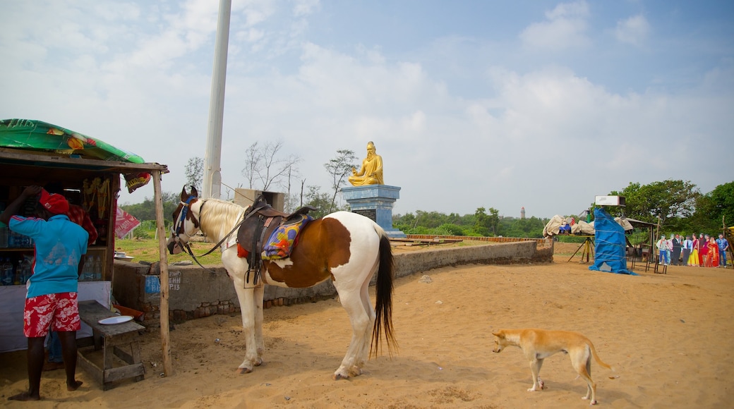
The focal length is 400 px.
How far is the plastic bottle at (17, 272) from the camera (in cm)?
469.1
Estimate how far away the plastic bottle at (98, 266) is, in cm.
514.8
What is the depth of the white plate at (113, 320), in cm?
387.1
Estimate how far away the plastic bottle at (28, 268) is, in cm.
471.9
